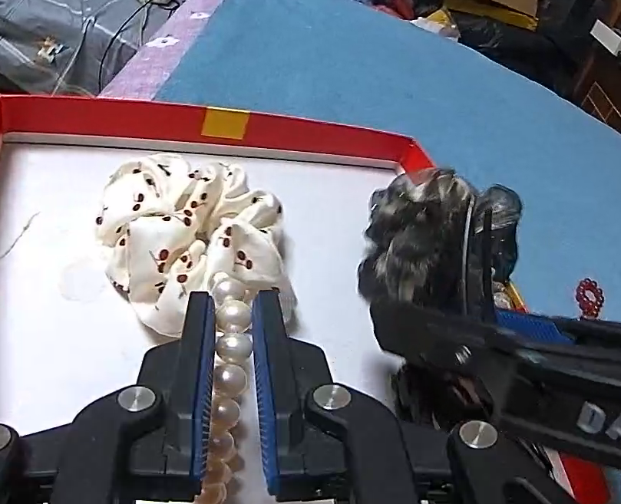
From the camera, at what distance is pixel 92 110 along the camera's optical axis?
8.23 inches

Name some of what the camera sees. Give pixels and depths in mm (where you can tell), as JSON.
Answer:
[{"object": "pearl bracelet", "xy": [227, 400]}, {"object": "cream cherry-print scrunchie", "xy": [189, 235], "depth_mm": 164}, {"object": "red-rimmed tray", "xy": [208, 120], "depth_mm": 240}]

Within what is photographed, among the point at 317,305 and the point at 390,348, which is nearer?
the point at 390,348

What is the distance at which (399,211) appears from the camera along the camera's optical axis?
21.2cm

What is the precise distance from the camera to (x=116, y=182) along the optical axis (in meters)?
0.18

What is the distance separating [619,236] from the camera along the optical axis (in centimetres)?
44.0

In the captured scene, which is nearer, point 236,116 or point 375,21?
point 236,116

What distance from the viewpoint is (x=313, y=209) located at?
0.26 m

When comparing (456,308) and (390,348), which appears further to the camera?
(456,308)

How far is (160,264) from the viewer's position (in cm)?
15.7

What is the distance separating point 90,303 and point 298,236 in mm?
110

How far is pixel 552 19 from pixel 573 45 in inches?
5.05

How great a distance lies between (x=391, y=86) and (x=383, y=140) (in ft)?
0.55

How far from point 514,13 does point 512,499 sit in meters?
1.49

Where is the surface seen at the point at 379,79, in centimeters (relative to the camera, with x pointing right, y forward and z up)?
(7.2, 44.0, 16.7)

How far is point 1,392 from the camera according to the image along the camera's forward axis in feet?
0.43

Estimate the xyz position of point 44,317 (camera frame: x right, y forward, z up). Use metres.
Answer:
(-0.098, 0.156, -0.028)

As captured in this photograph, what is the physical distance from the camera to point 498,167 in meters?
0.42
